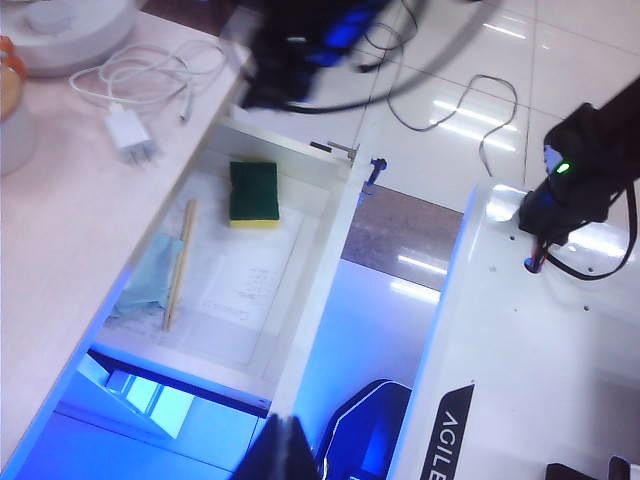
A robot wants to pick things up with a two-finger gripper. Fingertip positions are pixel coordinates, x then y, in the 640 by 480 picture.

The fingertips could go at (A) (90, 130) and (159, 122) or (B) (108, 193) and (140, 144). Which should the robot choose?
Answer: A

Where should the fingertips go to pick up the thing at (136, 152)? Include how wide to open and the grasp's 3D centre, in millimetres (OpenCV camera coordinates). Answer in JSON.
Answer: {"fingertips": [[100, 141], [149, 123]], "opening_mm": 55, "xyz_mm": [-222, -119, 499]}

